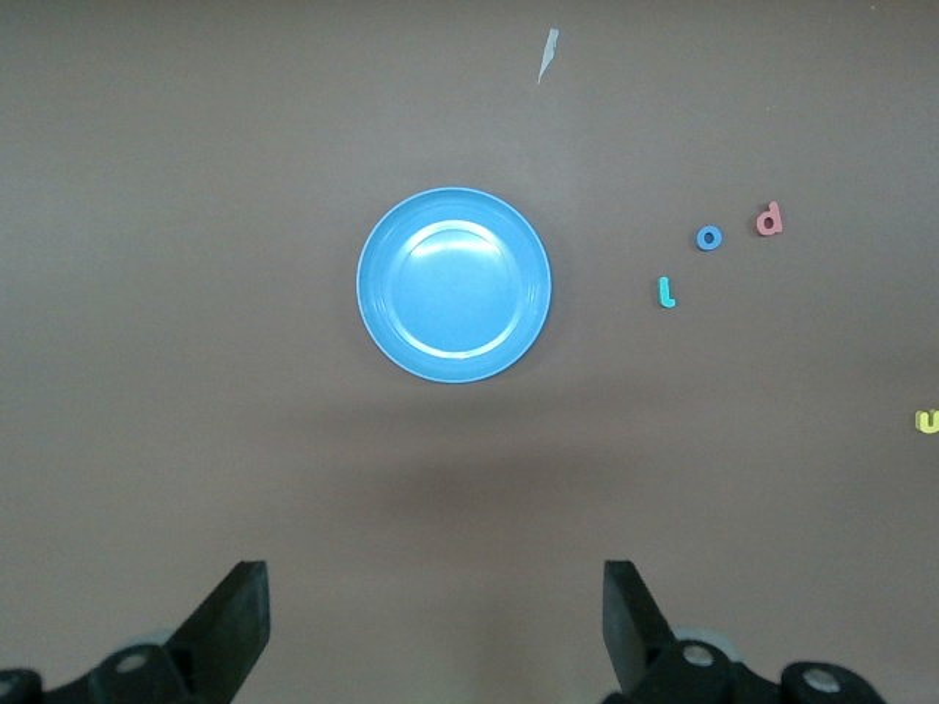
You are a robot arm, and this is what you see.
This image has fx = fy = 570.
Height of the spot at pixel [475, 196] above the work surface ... 0.8 inches
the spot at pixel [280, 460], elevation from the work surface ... 0.0 inches
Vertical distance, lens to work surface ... 23.8 inches
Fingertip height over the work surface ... 17.8 inches
